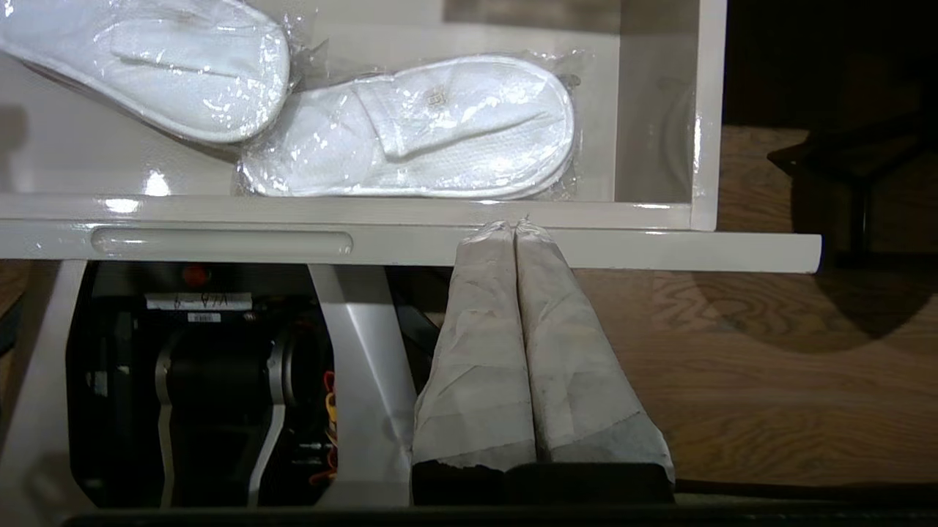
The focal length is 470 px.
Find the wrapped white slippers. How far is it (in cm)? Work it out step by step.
Location: (410, 132)
Endpoints: (271, 126), (574, 126)
Apparent size = 574 - 271 = 303 px
True size ≈ 23.7 cm
Distance from the camera = focal length × true size / apparent size = 470 × 23.7 / 303 = 36.8 cm
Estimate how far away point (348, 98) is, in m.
0.365
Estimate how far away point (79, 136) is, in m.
0.401
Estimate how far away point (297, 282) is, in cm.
55.8
